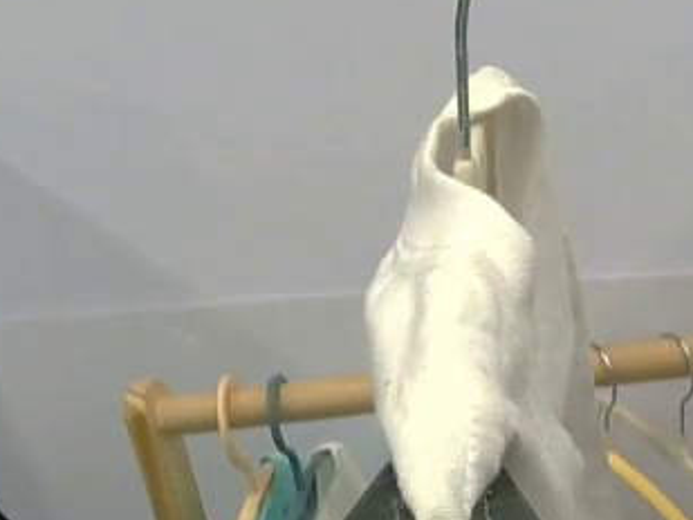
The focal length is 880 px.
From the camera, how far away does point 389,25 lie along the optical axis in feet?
2.666

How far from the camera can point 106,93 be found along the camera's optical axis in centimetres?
94.4

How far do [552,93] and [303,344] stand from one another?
0.349 meters

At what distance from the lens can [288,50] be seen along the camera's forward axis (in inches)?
33.82

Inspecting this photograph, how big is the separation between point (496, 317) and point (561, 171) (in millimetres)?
654

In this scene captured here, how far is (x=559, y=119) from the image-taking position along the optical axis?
76.9 cm

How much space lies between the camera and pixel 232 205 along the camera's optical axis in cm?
91.3

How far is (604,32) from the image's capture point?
2.436 ft

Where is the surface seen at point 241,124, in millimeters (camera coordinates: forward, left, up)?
(893, 99, 129)

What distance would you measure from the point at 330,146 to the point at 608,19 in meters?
0.277

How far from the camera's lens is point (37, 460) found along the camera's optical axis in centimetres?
106.9

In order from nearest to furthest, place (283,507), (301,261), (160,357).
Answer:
1. (283,507)
2. (301,261)
3. (160,357)

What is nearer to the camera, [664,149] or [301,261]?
[664,149]

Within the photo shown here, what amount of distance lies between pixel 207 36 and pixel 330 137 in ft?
0.505

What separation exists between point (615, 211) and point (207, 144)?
1.325 ft

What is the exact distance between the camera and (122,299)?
0.983 meters

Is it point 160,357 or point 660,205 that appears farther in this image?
point 160,357

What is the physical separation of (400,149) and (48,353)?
18.96 inches

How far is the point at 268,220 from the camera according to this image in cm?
90.0

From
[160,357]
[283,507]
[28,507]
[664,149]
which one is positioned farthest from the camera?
[28,507]

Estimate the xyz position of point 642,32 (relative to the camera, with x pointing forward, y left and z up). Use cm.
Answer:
(73.1, -24.5, 18.8)

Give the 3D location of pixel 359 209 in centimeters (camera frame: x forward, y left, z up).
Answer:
(86.0, -1.4, 4.7)
